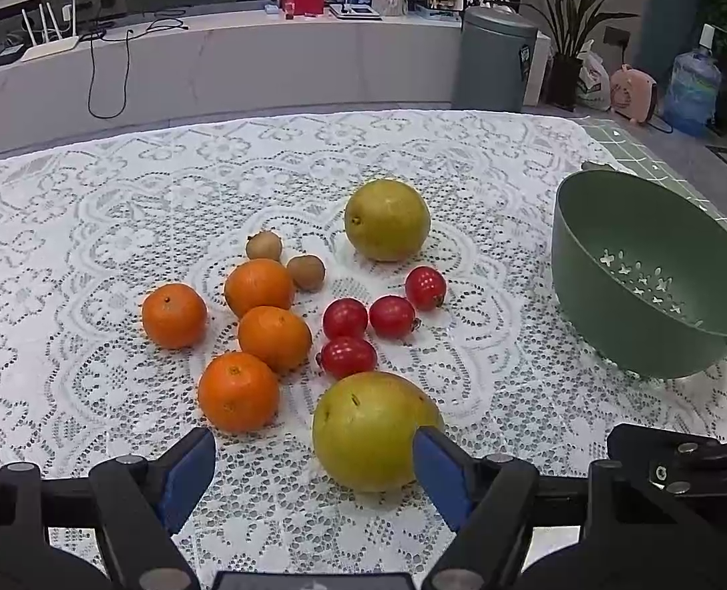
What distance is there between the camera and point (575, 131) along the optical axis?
0.658 m

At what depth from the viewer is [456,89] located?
63.67 inches

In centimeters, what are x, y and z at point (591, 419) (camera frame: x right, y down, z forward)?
(15.5, 8.1, 30.3)

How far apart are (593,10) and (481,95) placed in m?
0.768

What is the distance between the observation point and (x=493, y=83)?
58.65 inches

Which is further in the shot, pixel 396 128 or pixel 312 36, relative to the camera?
pixel 312 36

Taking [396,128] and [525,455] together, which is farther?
[396,128]

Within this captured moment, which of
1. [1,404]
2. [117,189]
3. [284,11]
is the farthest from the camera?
[284,11]

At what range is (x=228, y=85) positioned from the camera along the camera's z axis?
147.1 cm

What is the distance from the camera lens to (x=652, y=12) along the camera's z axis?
6.066ft

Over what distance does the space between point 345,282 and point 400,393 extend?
6.01 inches

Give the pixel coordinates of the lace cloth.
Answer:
(44,287)

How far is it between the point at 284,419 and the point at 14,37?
179.8 centimetres

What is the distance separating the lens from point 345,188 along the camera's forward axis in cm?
47.7

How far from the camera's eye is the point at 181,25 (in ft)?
4.512

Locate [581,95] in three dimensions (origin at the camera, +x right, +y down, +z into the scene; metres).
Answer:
(0.956, -0.860, 1.887)

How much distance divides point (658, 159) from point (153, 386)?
74.4cm

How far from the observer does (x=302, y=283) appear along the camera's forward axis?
0.359 meters
